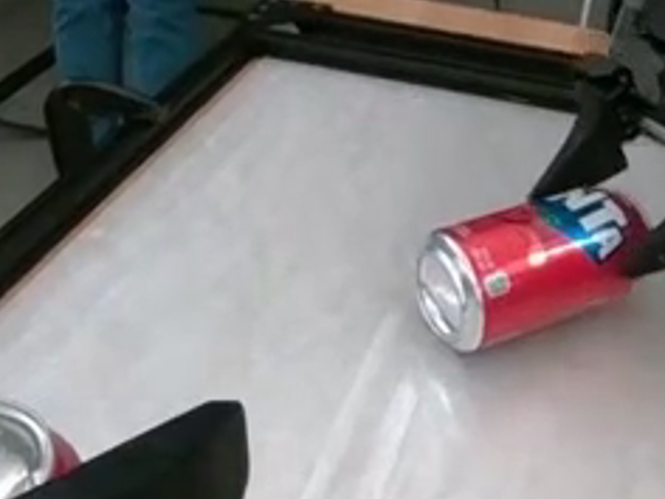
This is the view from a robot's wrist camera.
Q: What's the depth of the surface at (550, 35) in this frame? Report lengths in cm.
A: ~78.0 cm
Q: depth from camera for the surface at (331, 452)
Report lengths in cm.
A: ~42.8 cm
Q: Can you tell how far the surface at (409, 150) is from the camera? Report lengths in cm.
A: ~64.2 cm
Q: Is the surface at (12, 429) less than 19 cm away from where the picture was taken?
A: No
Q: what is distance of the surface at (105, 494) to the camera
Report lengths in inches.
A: ~3.2 in
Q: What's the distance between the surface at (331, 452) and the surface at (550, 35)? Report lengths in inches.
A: ~19.3 in
